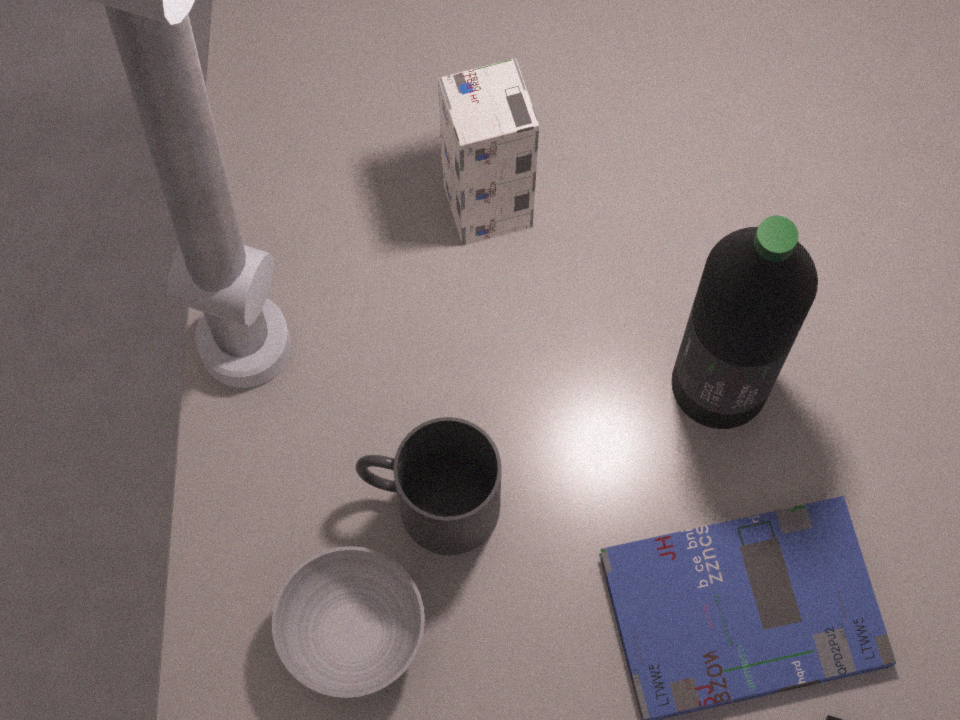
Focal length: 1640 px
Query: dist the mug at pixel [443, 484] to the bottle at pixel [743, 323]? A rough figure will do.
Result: 0.3 metres
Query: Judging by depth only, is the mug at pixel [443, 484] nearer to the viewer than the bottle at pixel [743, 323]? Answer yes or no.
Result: No
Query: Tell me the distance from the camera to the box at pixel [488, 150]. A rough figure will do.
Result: 1.4 metres
